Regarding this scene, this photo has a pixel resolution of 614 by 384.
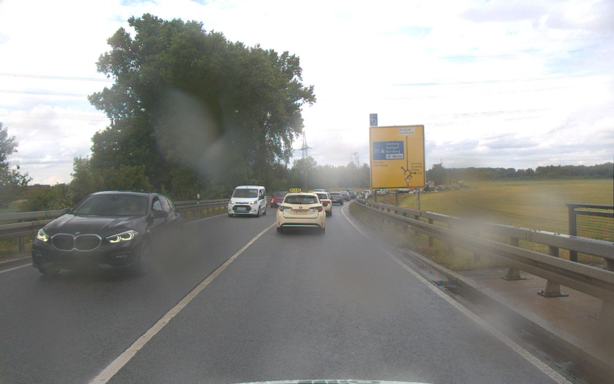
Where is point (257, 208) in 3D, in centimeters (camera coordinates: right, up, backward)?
(-316, -106, -3004)

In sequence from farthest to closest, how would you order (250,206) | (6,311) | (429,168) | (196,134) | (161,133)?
(161,133) → (196,134) → (429,168) → (250,206) → (6,311)

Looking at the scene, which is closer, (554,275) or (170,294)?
(554,275)

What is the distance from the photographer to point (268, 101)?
75189 millimetres

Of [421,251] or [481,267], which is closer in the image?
[481,267]

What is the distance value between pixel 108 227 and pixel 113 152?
67150mm

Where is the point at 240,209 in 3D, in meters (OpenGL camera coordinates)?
(-4.14, -1.14, -29.90)

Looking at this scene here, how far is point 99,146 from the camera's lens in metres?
72.9

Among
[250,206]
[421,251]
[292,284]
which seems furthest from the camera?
[250,206]

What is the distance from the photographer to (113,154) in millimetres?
71784

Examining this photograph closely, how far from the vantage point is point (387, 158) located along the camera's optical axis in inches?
1519

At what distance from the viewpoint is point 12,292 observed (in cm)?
761

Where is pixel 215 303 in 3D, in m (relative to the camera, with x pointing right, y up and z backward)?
(-1.31, -1.49, -7.05)

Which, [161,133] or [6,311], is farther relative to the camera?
[161,133]

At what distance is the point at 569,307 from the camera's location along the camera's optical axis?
252 inches

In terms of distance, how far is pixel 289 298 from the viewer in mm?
7331

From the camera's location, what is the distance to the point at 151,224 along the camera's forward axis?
30.9 feet

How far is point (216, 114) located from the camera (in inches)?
2639

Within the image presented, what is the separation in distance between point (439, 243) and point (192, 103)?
2580 inches

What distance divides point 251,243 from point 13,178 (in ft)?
120

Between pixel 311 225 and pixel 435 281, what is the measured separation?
9018 millimetres

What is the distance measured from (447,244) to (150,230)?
7.64 m

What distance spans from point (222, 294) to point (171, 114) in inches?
2785
